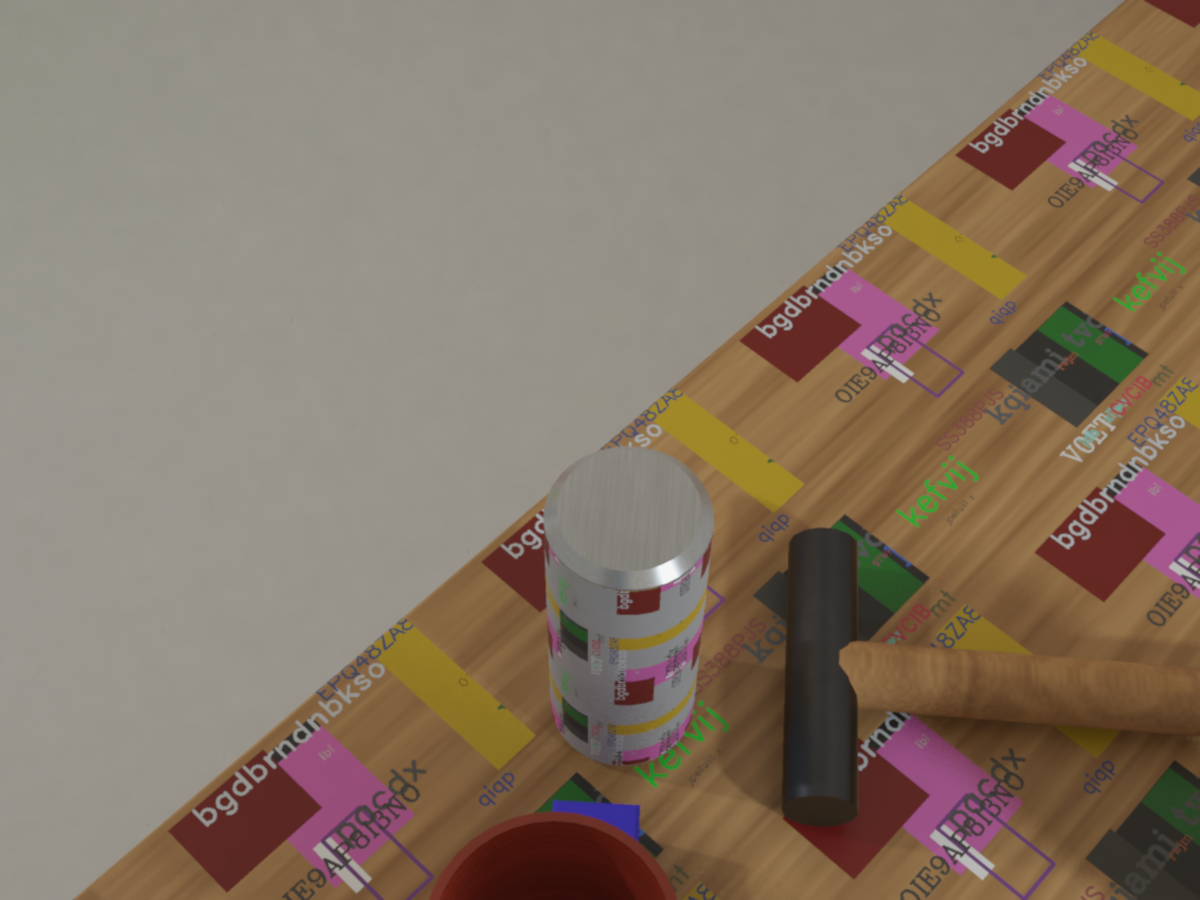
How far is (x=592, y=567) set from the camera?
20.30 inches

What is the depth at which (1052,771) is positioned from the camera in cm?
62.2

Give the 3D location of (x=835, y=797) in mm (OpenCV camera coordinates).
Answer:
(81, 120, 588)

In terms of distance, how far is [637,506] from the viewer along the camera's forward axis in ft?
1.729

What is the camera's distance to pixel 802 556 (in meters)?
0.647

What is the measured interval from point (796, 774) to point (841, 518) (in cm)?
12.7

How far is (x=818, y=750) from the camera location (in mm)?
597

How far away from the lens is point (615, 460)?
1.762ft

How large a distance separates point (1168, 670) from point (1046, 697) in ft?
0.154

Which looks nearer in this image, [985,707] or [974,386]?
[985,707]

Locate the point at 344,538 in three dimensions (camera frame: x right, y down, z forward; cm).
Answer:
(-25.4, 8.8, 169.1)

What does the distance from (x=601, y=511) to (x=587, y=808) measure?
117 millimetres

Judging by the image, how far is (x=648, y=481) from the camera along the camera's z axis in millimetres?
532

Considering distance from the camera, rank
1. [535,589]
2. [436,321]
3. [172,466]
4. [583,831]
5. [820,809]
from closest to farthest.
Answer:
[583,831] < [820,809] < [535,589] < [172,466] < [436,321]

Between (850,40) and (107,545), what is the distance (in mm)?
1088

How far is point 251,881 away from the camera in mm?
596

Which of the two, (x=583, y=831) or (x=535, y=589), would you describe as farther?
(x=535, y=589)
